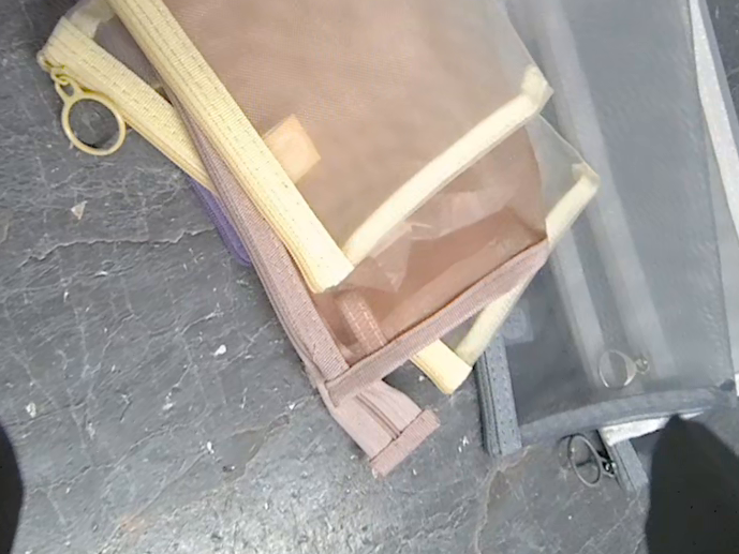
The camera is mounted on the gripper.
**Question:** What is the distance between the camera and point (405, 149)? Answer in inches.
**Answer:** ~10.6 inches

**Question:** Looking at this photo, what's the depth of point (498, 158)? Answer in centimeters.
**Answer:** ~28.1 centimeters

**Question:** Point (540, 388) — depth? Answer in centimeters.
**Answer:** ~36.3 centimeters

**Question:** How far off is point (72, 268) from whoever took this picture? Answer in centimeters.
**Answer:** ~26.0 centimeters

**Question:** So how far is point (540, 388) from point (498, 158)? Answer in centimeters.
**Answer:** ~12.6 centimeters

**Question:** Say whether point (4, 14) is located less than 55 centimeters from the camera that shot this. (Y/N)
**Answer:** Y

